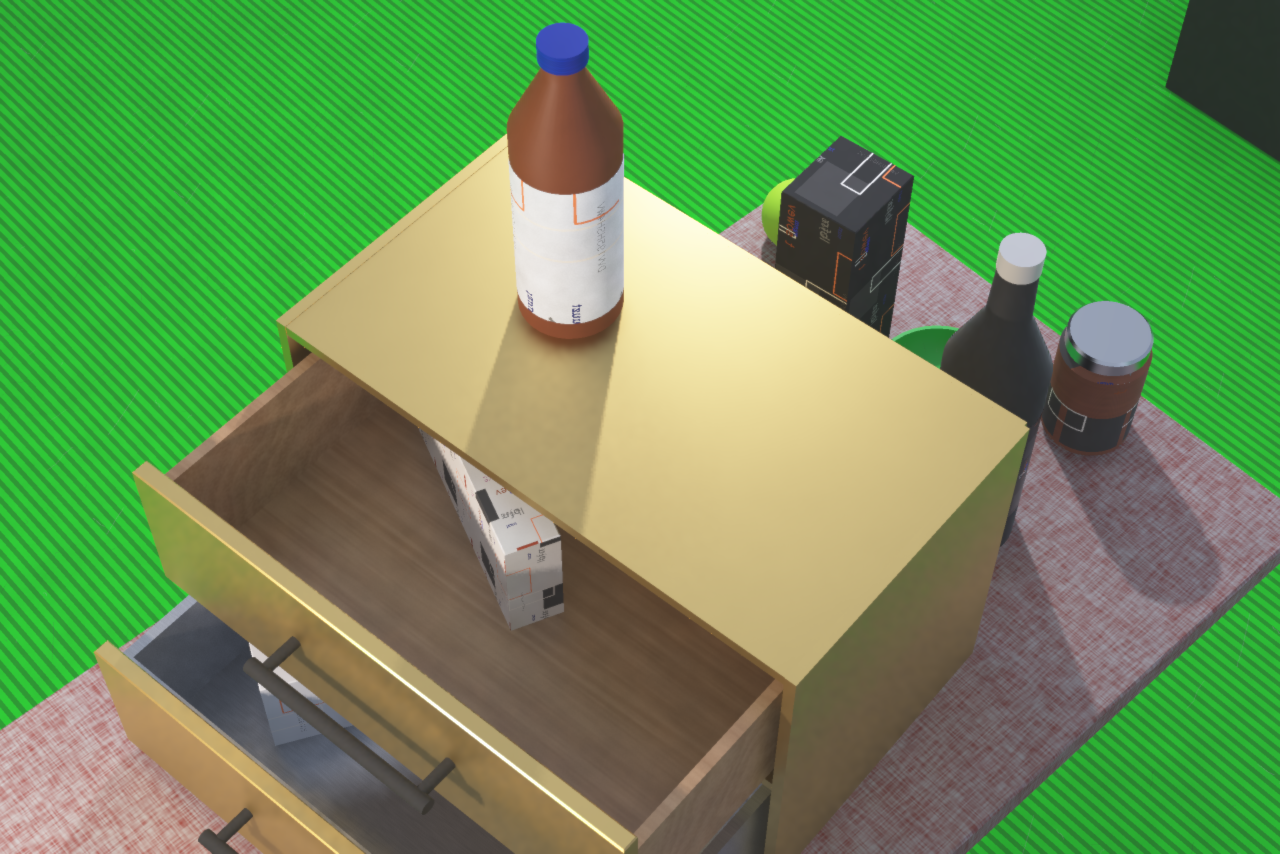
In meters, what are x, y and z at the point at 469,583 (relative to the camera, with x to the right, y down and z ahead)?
(-0.113, 0.104, 1.370)

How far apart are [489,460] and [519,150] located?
0.634ft

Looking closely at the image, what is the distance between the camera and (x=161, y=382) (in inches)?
96.49

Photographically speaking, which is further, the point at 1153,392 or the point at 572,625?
the point at 1153,392

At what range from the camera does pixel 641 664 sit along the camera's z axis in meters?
1.333

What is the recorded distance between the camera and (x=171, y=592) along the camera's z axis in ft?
7.456

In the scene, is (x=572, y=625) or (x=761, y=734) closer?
(x=761, y=734)

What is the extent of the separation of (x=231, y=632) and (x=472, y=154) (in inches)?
51.95

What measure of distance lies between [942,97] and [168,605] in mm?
1216

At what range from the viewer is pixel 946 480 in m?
1.266

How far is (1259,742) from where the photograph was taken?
7.105ft

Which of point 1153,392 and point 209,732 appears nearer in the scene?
point 209,732

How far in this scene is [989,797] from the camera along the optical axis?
4.700 ft

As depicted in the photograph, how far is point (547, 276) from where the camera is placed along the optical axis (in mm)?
1288

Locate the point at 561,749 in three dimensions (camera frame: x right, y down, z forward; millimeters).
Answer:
(-49, 202, 1295)

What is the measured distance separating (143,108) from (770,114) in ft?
2.713

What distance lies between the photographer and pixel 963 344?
1406 millimetres
